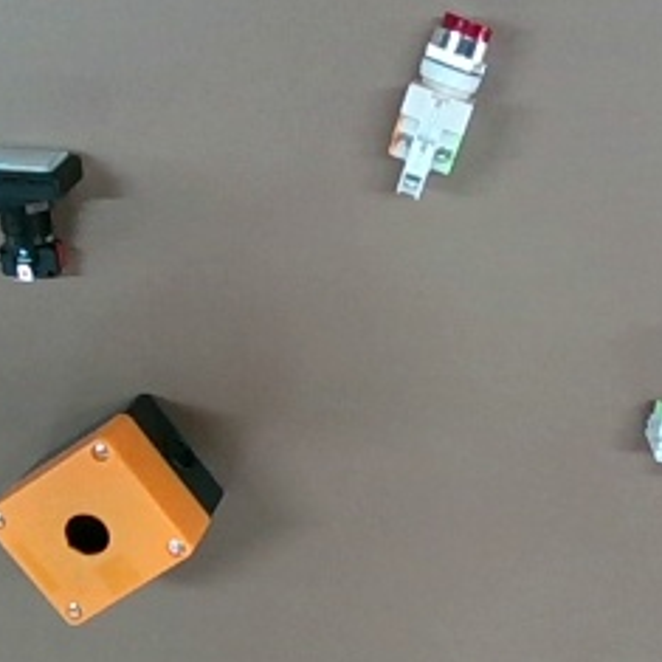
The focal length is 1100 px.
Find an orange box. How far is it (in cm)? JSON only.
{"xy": [100, 514], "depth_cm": 51.4}
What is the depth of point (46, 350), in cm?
56.1
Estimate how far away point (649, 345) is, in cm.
54.7
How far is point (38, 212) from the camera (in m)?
0.522
